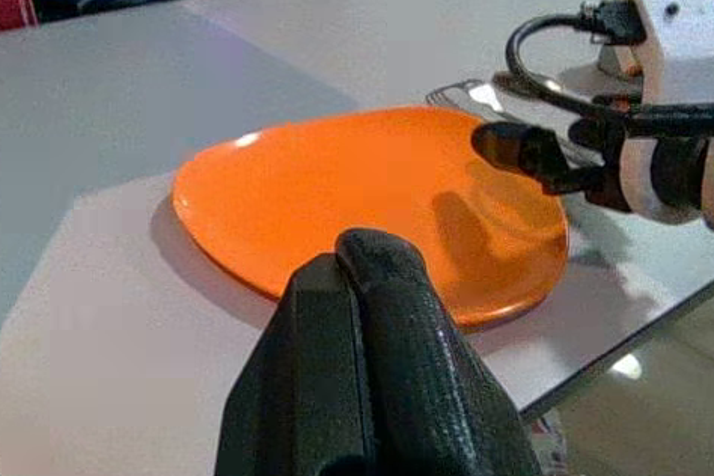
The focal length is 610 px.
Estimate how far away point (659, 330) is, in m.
0.293
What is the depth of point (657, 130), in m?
0.229
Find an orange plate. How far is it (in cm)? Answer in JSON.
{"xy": [473, 235], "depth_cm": 34.5}
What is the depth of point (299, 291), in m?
0.078
